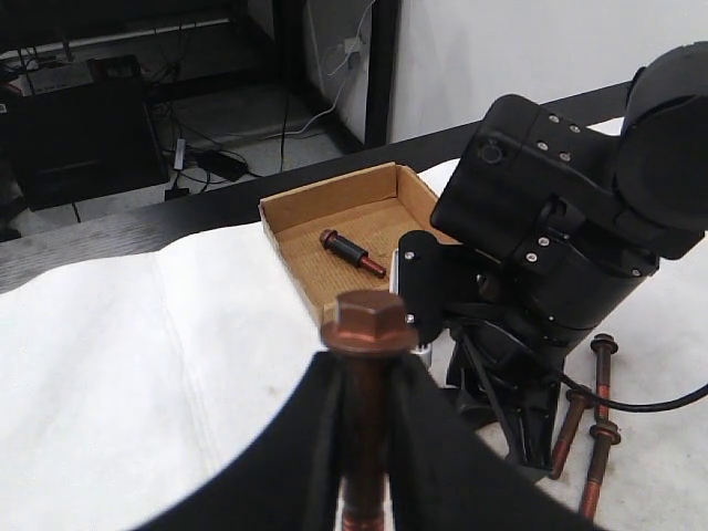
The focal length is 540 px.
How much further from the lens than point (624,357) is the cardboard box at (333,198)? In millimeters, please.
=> 118 mm
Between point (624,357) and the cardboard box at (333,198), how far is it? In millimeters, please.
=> 297 mm
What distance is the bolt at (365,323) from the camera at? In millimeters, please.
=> 104 mm
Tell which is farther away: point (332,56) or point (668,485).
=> point (332,56)
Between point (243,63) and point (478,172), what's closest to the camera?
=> point (478,172)
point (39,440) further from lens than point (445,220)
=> yes
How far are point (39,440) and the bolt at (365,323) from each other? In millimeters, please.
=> 372 mm
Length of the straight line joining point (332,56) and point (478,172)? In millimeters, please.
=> 1616 mm
